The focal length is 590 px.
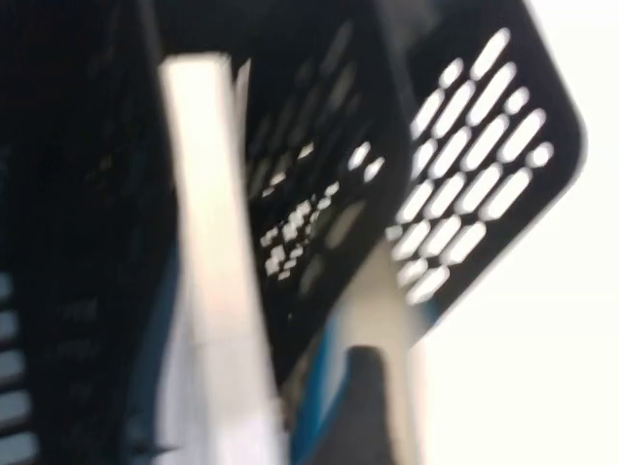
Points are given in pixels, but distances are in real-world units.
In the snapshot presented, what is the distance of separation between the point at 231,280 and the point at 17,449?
25.1 cm

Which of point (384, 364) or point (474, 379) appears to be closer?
point (384, 364)

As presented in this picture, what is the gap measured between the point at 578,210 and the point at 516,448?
0.256 metres

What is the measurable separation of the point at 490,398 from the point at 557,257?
0.163m

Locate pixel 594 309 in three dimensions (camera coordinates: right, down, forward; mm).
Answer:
(286, 77, 597)

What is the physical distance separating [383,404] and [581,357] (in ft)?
1.861

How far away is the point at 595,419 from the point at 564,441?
0.038 meters

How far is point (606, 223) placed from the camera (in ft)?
2.084

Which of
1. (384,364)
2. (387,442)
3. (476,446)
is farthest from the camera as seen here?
(476,446)

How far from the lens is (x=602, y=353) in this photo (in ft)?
1.918

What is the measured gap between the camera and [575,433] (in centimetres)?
56.0

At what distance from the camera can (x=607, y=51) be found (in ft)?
1.974

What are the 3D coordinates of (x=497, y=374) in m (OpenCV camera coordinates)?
(0.181, 0.137, 0.568)

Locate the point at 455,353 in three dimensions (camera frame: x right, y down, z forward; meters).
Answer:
(0.137, 0.114, 0.556)

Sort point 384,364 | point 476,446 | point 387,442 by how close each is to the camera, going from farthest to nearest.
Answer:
point 476,446 > point 384,364 > point 387,442

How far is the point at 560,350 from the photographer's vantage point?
0.583 metres

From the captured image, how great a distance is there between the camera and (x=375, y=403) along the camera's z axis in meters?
0.086

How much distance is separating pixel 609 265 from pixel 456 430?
251mm

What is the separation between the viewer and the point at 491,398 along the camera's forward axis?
1.823 ft

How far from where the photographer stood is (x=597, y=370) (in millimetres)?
579

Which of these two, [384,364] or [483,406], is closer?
[384,364]

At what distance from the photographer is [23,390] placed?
348 mm

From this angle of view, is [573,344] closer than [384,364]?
No
